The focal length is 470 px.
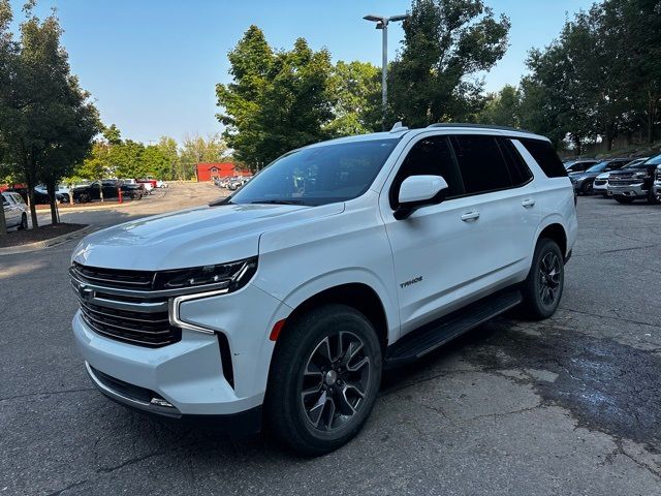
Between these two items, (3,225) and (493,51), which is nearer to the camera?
(3,225)

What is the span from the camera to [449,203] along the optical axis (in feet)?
11.9

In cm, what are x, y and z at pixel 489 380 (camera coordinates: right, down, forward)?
(123, 103, 367)

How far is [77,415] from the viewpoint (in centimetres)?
337

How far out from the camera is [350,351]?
283cm

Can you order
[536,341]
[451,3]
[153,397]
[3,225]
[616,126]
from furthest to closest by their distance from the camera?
1. [616,126]
2. [451,3]
3. [3,225]
4. [536,341]
5. [153,397]

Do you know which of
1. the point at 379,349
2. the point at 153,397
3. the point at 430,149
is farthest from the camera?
the point at 430,149

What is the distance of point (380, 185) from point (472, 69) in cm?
1947

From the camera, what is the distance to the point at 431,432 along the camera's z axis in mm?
2977

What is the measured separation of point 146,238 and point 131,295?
38 centimetres

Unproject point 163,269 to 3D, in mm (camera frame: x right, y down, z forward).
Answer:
(-797, 101, 2268)

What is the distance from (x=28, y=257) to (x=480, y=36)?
18182mm

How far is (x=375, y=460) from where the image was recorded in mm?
2719

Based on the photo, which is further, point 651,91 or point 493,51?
point 651,91

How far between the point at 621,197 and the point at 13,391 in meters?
19.6

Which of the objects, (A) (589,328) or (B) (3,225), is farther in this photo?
(B) (3,225)

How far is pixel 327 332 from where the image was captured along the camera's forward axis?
105 inches

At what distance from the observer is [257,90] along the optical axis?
78.5 feet

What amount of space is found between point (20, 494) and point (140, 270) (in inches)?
56.2

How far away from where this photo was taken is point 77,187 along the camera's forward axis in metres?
41.8

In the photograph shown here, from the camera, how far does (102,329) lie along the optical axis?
268 centimetres

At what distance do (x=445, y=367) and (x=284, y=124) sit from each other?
15652mm

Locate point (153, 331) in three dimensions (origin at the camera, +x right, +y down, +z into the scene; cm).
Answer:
(-88, 41, 236)
